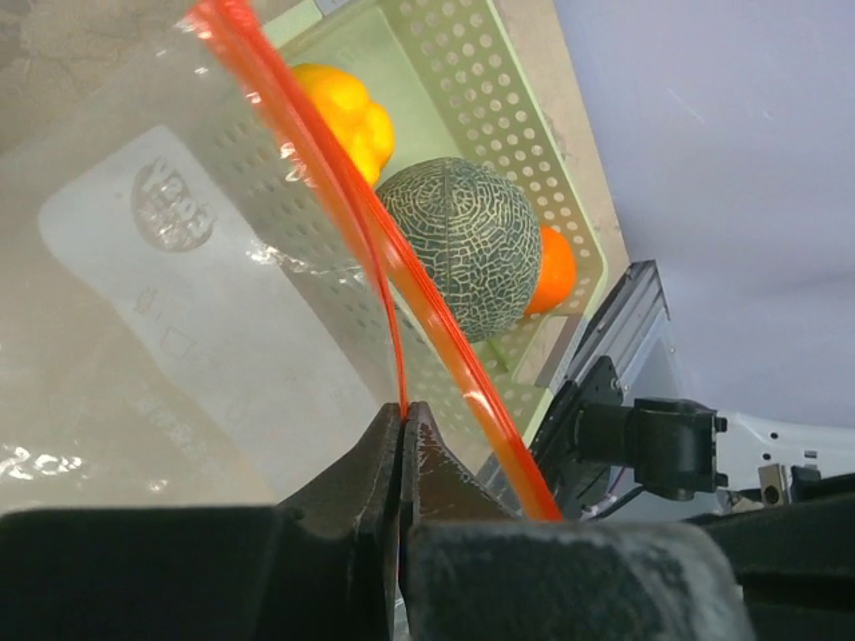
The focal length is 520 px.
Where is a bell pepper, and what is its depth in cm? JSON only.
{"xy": [361, 123], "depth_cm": 26.5}
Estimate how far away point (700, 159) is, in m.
0.619
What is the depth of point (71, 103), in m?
0.248
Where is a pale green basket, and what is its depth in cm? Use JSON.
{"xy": [434, 60], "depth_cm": 39.4}
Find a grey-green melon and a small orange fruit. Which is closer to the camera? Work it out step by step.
Grey-green melon: pixel (468, 221), depth ≈ 28.4 cm
Small orange fruit: pixel (556, 281), depth ≈ 42.0 cm
Depths: 28.4 < 42.0
Answer: grey-green melon
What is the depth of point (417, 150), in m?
0.411
